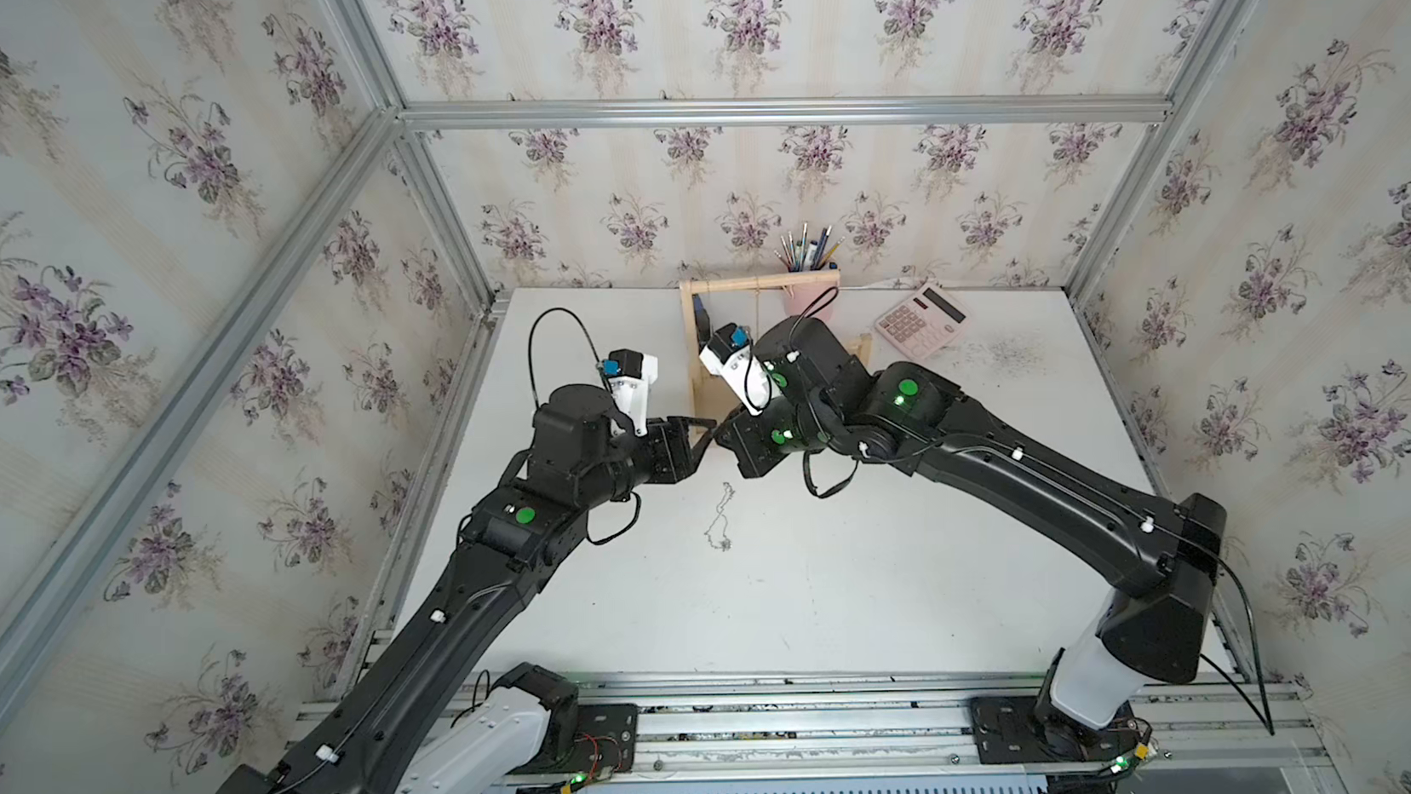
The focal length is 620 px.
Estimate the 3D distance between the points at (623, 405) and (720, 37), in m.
0.581
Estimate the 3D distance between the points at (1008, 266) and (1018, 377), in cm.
25.8
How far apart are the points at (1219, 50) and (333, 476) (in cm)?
135.8
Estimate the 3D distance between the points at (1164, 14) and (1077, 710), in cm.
91.7
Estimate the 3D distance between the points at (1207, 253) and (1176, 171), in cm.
14.9
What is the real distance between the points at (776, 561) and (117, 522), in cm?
68.6
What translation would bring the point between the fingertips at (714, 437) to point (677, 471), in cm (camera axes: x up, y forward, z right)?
-2.6, -6.7, -3.3
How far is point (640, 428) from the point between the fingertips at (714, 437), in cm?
8.7
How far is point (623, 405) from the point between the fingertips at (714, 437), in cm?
11.0
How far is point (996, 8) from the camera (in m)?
0.888
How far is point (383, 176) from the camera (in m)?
0.966
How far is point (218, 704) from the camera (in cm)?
65.7
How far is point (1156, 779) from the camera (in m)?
0.725
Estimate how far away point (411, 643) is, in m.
0.445
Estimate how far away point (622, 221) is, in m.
1.148
